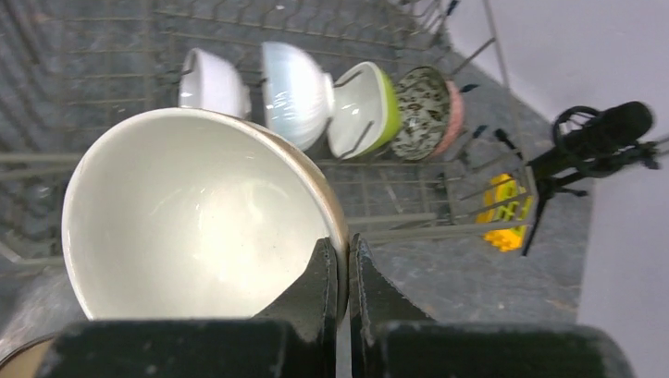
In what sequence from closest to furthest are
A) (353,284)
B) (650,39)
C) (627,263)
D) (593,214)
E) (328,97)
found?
(353,284) → (328,97) → (650,39) → (627,263) → (593,214)

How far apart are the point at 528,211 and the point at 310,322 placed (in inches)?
23.11

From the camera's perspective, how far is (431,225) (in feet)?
1.848

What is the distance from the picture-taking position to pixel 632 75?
24.59 inches

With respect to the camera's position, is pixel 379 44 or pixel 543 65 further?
pixel 543 65

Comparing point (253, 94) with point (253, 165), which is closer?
point (253, 165)

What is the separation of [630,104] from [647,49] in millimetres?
253

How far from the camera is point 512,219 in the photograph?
57.6cm

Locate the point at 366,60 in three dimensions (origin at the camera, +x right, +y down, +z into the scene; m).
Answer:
(0.050, -0.195, 0.611)

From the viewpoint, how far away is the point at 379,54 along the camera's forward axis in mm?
626

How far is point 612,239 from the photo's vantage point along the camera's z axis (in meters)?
0.682

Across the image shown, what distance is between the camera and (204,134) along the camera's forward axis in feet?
0.508

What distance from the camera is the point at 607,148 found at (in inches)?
17.63

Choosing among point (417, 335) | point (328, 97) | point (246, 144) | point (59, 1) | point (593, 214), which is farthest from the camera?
point (593, 214)

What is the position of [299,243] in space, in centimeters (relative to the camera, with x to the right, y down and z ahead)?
(-1.6, 2.5, 18.0)

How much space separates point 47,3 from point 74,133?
6.34 inches

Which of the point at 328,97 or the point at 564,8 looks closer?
the point at 328,97

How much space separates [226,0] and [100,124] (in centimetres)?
23.7

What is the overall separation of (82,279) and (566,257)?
0.692 metres

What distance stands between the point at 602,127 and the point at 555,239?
0.867 ft

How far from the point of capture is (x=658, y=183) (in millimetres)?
663

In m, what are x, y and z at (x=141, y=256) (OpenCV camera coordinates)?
(-0.084, 0.030, 0.177)

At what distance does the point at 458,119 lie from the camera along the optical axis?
464 millimetres
